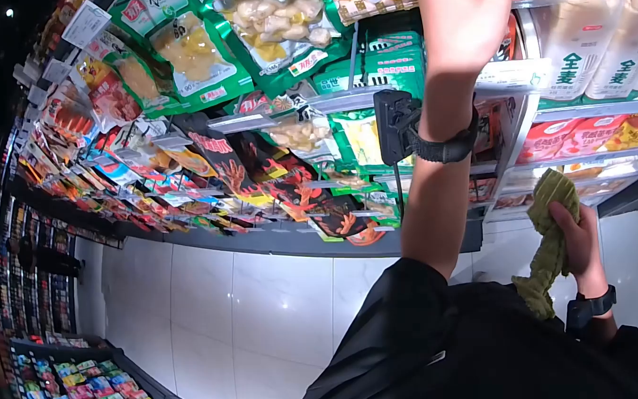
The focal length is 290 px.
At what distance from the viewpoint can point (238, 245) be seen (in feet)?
6.52

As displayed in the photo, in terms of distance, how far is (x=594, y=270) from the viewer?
0.845 ft

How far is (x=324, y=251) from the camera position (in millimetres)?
1668

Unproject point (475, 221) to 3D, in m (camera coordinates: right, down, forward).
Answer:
(0.748, 0.125, 1.271)

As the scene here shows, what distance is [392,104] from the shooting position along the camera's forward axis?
245 millimetres

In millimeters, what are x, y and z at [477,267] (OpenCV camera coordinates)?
(869, 416, 1448)

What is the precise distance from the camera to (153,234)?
230.4 cm

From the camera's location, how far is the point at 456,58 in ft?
0.52

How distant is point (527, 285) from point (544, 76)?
276mm

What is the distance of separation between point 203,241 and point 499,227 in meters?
2.00

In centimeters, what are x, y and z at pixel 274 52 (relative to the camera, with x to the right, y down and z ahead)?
(-6.5, -19.1, 35.1)

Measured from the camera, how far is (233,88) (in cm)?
39.9

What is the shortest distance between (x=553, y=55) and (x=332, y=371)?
19.46 inches

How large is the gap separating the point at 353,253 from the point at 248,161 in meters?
1.06

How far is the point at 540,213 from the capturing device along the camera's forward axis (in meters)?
0.32

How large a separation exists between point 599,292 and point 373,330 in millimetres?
333

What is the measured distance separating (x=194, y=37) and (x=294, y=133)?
0.892 ft

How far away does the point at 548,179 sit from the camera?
0.31m
